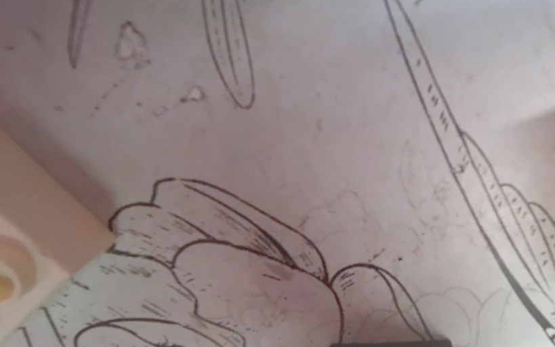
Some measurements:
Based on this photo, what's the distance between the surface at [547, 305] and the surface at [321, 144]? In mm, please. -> 67 mm
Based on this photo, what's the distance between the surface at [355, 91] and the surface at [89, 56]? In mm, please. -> 52 mm
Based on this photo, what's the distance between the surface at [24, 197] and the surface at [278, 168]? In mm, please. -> 46 mm
